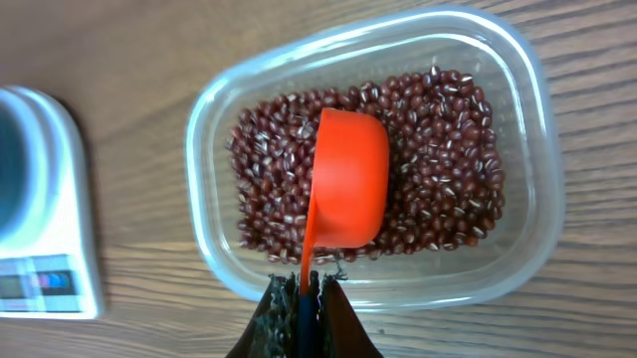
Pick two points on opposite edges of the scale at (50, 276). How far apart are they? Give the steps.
Physical size ≈ 20.7 cm
Edges: (51, 97), (51, 317)
Size in pixels = 317 - 97 = 220 px
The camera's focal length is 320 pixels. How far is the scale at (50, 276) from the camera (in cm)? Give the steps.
Distance = focal length * physical size / size in pixels = 320 * 20.7 / 220 = 30.1 cm
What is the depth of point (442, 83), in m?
0.16
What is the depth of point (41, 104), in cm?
28.7
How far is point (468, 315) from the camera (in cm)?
18.4
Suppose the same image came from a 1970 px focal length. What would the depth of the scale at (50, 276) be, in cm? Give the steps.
Distance = focal length * physical size / size in pixels = 1970 * 20.7 / 220 = 185.4 cm
